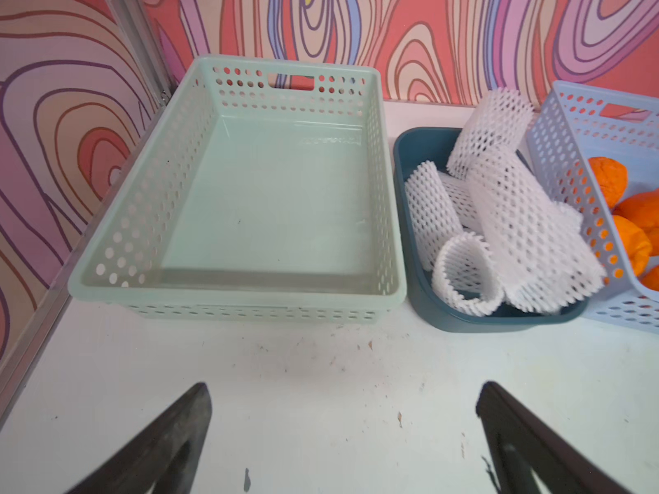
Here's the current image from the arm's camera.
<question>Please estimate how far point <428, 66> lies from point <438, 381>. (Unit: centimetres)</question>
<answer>~48.4 centimetres</answer>
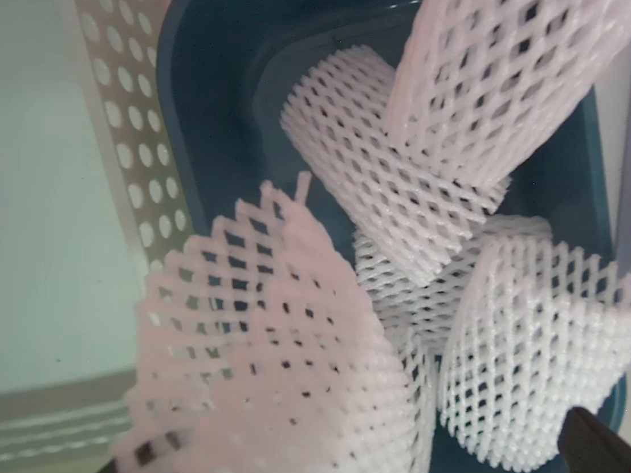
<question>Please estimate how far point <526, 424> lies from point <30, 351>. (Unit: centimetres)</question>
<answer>~27.6 centimetres</answer>
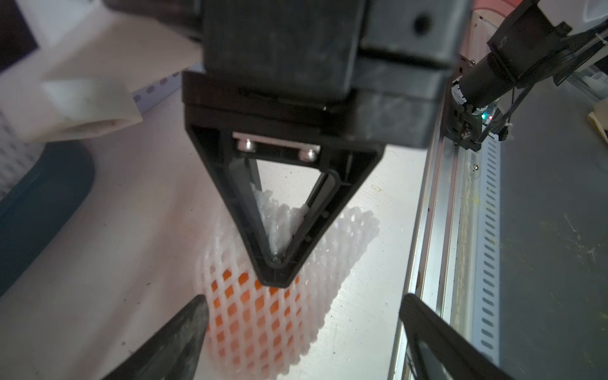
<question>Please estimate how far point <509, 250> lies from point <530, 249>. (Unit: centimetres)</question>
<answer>~4.5 centimetres</answer>
